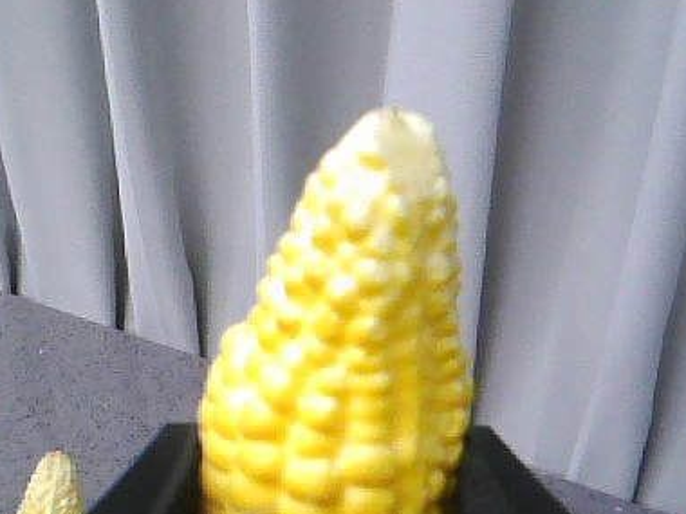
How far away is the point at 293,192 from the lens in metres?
0.658

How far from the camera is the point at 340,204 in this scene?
0.095m

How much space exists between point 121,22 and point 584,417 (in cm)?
43.6

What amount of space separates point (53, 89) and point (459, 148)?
0.341 meters

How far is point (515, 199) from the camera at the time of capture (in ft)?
1.964

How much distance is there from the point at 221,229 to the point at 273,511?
63.8 cm

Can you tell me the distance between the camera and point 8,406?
738 mm

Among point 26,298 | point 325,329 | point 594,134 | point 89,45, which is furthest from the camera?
point 26,298

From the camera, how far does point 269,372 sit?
96 mm

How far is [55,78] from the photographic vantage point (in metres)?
0.710

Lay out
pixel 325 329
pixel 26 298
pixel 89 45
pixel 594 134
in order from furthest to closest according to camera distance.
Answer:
1. pixel 26 298
2. pixel 89 45
3. pixel 594 134
4. pixel 325 329

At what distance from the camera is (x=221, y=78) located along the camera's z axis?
657 millimetres

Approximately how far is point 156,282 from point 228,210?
104 millimetres

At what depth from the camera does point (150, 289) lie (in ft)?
2.525

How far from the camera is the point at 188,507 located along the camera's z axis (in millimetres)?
97

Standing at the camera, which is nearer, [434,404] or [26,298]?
[434,404]

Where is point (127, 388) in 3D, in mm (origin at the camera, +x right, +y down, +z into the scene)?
(-184, 113, 760)

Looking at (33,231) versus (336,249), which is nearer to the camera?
(336,249)

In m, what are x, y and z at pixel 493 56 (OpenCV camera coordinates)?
(0.091, -0.121, 0.544)

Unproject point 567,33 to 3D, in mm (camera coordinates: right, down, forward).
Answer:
(133, -133, 536)

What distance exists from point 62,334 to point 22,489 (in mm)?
205

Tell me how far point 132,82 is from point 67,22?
76 mm

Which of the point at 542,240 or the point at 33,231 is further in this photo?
the point at 33,231
